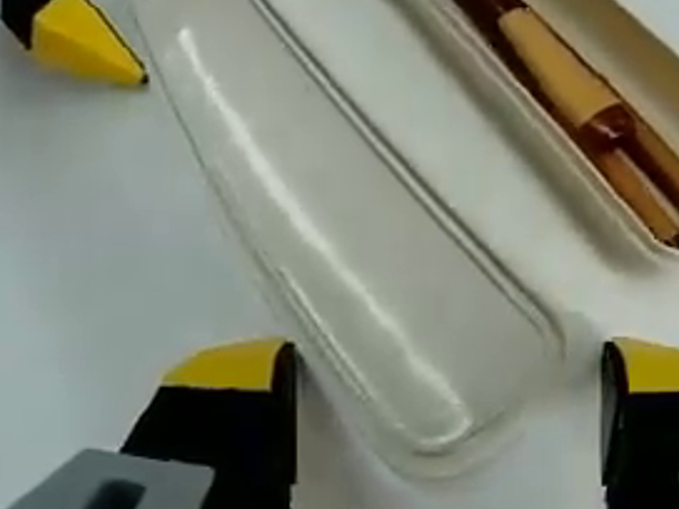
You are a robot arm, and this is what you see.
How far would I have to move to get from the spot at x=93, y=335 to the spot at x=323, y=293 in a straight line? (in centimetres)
about 7.6 centimeters
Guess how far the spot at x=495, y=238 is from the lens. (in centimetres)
about 14.2 centimeters
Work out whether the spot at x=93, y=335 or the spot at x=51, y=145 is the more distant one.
the spot at x=51, y=145
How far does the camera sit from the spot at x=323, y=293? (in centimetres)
about 14.6 centimeters
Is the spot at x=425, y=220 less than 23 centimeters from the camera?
yes
